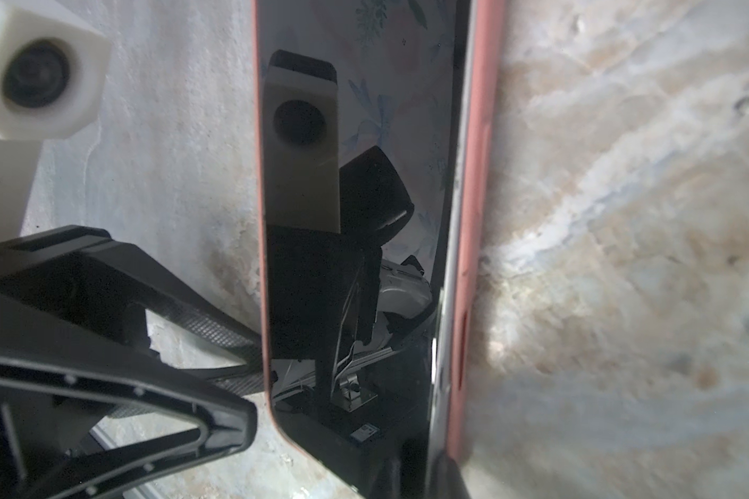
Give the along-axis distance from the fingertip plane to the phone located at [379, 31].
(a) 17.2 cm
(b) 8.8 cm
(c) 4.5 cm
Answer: c
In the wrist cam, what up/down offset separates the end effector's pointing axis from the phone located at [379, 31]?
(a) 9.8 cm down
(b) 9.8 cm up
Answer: b
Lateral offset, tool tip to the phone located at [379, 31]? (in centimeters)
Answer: 0.8 cm to the left
